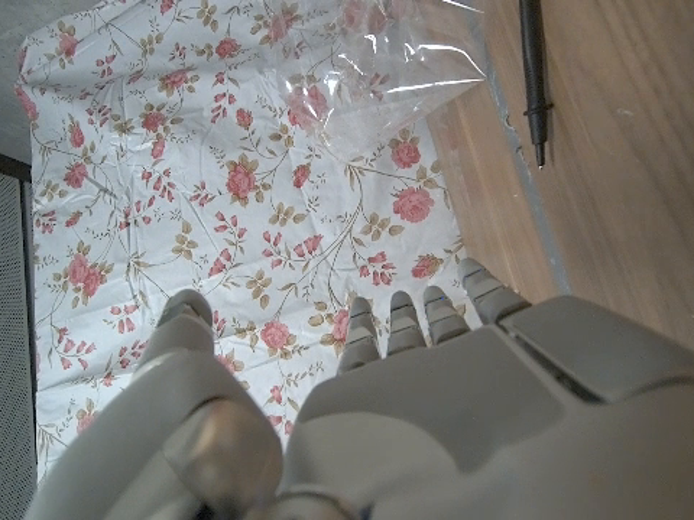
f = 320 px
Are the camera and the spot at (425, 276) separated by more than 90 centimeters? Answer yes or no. no
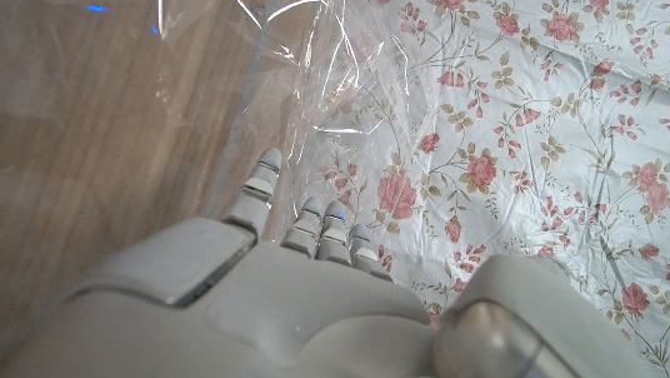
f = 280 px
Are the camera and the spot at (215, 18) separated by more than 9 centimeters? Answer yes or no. yes
